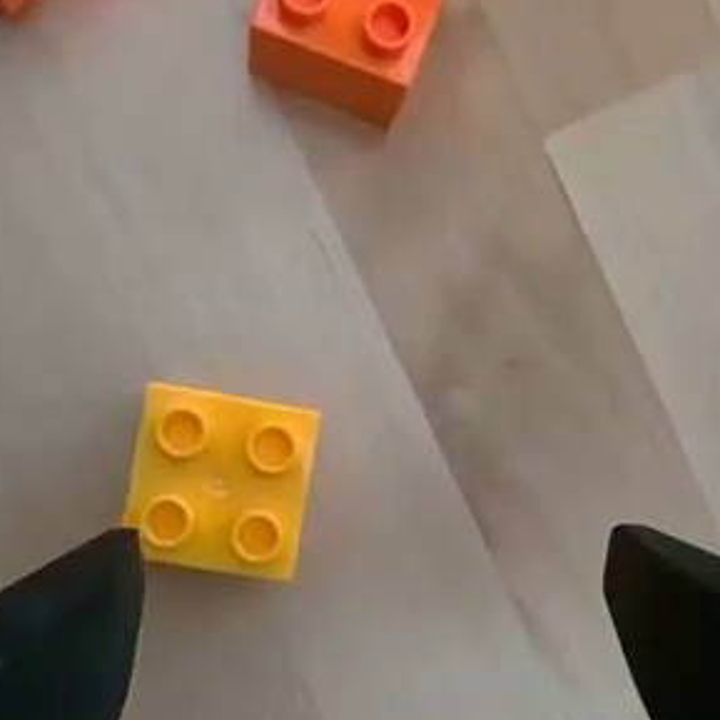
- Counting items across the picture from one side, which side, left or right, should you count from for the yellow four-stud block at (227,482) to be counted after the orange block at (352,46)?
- right
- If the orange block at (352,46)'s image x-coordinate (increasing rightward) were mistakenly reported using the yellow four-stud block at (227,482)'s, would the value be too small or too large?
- too small
